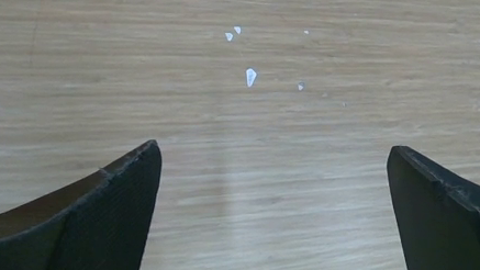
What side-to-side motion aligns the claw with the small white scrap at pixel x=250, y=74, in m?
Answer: 0.028 left
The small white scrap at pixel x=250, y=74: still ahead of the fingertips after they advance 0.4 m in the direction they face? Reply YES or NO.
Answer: NO.
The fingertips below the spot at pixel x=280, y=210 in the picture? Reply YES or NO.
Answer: NO.
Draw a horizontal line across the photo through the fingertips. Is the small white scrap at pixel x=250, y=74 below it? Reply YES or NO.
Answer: NO.
